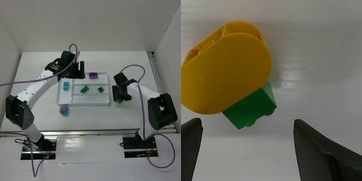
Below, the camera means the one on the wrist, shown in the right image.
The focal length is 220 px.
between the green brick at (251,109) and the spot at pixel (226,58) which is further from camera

the green brick at (251,109)

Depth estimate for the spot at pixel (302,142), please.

11.9 centimeters

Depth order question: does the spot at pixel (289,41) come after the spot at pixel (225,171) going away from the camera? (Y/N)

N

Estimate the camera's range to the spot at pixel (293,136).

19.9 centimeters

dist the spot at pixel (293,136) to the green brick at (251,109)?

7.2 centimeters

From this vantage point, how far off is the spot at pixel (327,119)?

19.4 centimeters

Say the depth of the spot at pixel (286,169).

22.0 centimeters

